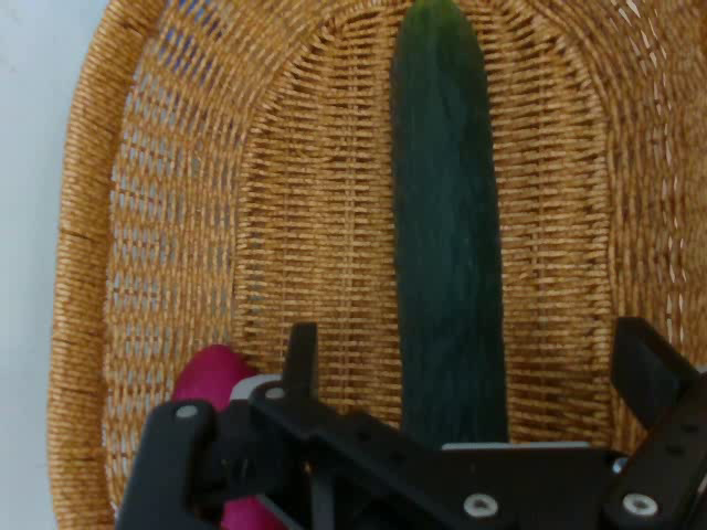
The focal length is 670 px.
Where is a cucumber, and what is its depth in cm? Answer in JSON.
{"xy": [447, 254], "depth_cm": 22.4}
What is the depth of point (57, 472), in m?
0.28
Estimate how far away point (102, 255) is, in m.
0.30
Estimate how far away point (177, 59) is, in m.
0.31
